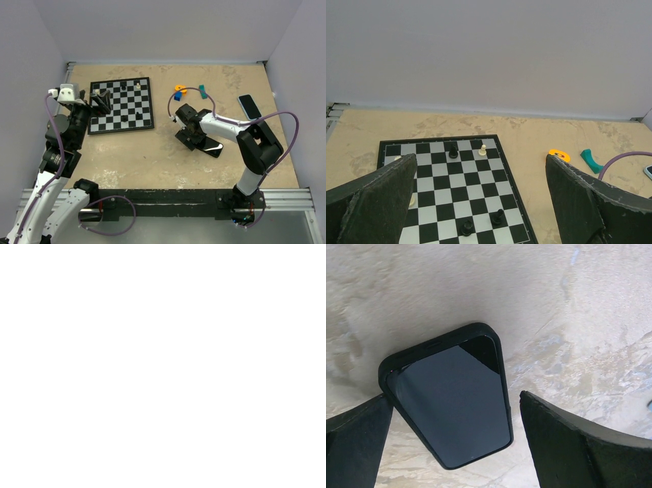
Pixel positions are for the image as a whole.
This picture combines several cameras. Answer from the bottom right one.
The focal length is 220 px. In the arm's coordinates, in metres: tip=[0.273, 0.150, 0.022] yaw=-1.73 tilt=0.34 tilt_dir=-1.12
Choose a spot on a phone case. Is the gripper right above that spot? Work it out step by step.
Phone case: at (440, 340)
Spot straight below the gripper: (450, 399)
Error right in the picture ≈ -0.004 m
Error up in the picture ≈ 0.047 m
Picture right, in the arm's axes = (cos(yaw), sin(yaw)) = (cos(-1.73), sin(-1.73)) = (-0.159, -0.987)
Picture up, in the arm's axes = (-sin(yaw), cos(yaw)) = (0.987, -0.159)
Move = error right × picture right + error up × picture up = -0.004 × (-0.159, -0.987) + 0.047 × (0.987, -0.159) = (0.047, -0.004) m
Goal = tip + move = (0.273, 0.150) + (0.047, -0.004) = (0.320, 0.146) m
Length of the move = √(0.047² + (-0.004)²) = 0.047 m
Lined up (within 0.02 m)? 0.047 ≥ 0.02, so no
